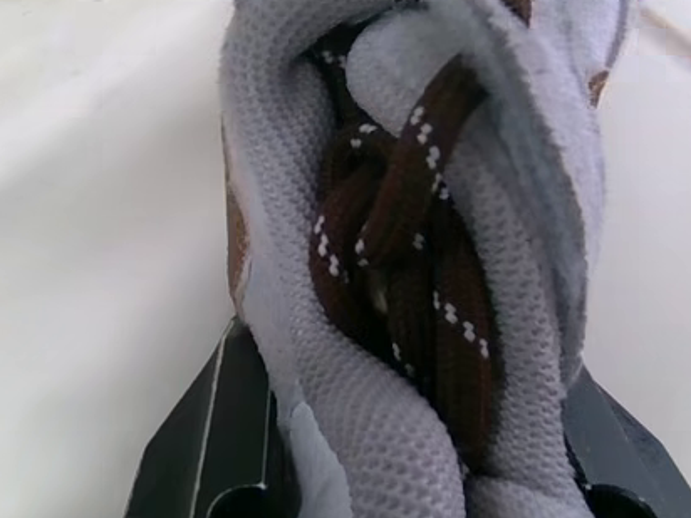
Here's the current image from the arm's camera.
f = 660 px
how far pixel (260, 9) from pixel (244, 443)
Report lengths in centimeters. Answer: 4.4 centimeters
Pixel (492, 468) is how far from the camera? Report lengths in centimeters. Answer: 6.2 centimeters
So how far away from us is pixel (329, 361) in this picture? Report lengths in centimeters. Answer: 6.2 centimeters
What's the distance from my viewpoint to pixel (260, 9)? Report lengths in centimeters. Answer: 6.7 centimeters
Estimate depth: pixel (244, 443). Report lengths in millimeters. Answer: 63 millimeters
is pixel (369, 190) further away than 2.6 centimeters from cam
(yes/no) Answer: yes
